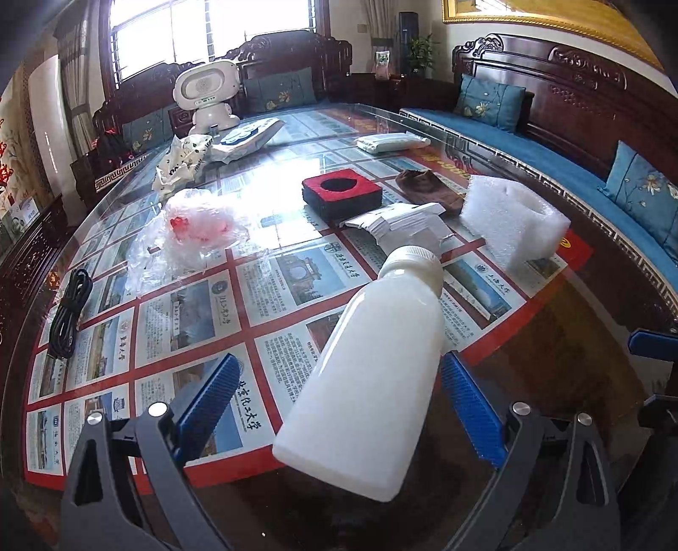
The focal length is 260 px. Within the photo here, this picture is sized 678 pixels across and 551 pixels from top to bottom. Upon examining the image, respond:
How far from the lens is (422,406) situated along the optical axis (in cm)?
8.5

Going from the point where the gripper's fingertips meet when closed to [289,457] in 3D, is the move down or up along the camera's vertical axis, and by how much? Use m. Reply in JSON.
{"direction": "down", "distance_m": 0.024}

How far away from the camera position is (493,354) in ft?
0.490

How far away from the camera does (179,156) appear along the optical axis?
1.215 feet

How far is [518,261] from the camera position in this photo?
0.635 ft

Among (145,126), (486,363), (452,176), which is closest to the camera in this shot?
(486,363)

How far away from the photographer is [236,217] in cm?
20.7

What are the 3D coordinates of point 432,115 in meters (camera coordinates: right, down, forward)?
(0.522, -0.955, 1.197)

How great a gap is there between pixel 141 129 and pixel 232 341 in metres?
2.190

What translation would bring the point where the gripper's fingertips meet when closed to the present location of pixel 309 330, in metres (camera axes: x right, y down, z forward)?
(-0.020, -0.003, 0.041)

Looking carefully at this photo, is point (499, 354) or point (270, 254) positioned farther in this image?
point (270, 254)

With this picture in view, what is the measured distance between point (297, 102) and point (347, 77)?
1.587 feet

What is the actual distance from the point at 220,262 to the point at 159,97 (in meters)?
2.145

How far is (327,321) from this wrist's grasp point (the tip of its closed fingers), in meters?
0.048

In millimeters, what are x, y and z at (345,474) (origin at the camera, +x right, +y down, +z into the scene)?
(2, 60, 67)

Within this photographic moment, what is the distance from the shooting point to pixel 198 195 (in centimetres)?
19.2

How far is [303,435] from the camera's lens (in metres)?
0.076

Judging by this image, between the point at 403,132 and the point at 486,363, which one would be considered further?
the point at 403,132

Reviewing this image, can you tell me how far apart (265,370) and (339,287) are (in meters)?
0.083

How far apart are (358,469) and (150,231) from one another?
217 millimetres

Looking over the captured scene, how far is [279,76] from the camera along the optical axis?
1.459 m

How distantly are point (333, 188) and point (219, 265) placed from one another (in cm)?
14.8

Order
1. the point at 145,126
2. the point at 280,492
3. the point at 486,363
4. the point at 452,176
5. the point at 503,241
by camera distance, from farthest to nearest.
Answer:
1. the point at 145,126
2. the point at 452,176
3. the point at 503,241
4. the point at 486,363
5. the point at 280,492

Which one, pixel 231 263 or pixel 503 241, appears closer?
pixel 503 241

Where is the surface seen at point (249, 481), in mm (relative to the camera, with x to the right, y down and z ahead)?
(-48, 105, 102)

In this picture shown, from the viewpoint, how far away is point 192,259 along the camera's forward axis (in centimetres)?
19.7

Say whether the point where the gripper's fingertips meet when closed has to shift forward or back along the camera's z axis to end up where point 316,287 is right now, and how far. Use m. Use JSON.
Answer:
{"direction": "forward", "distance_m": 0.069}
